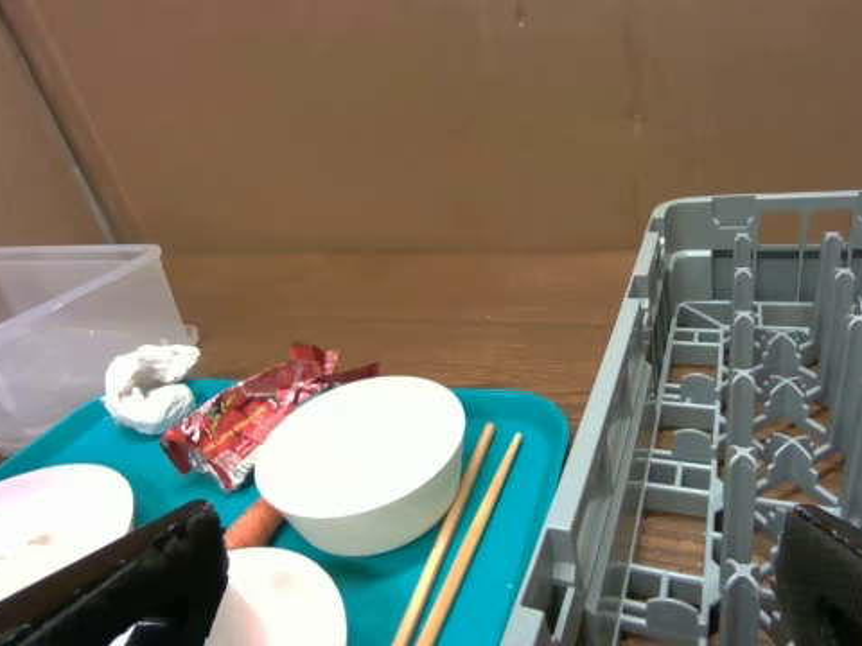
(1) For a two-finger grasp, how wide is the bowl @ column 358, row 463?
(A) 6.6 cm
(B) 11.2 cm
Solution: (B) 11.2 cm
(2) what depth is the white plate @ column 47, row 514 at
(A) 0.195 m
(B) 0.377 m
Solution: (B) 0.377 m
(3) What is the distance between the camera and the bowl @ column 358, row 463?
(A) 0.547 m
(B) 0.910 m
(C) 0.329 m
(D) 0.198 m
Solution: (C) 0.329 m
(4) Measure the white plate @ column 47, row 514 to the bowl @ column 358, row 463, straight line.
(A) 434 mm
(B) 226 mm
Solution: (B) 226 mm
